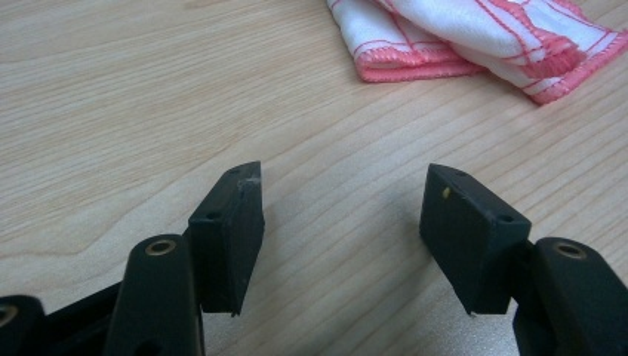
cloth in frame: yes
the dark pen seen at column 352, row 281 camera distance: not in view
